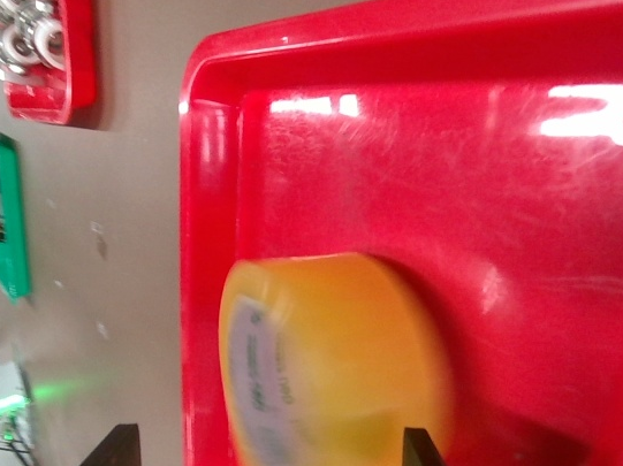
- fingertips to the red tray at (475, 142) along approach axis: 10 millimeters
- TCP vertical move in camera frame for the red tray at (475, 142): up
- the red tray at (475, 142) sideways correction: right: 73 millimeters
